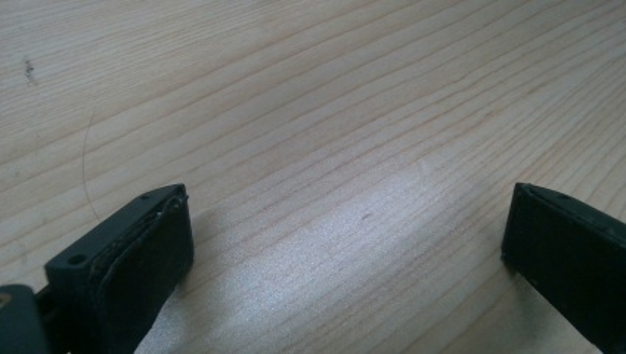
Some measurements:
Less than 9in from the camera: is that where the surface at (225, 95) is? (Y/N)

Y

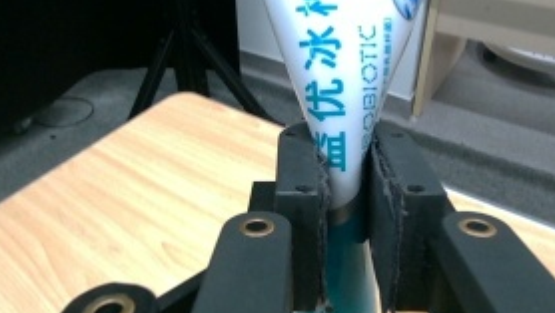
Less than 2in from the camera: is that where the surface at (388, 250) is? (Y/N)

N

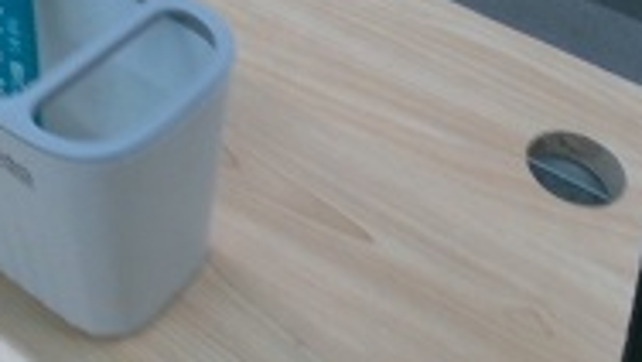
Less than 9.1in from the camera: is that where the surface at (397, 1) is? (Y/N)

N

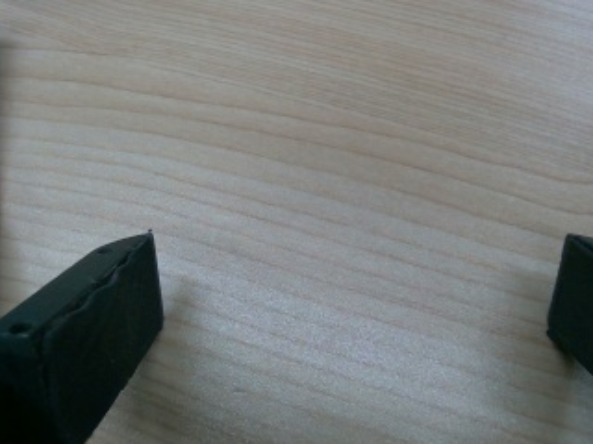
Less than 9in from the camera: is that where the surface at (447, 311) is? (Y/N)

Y

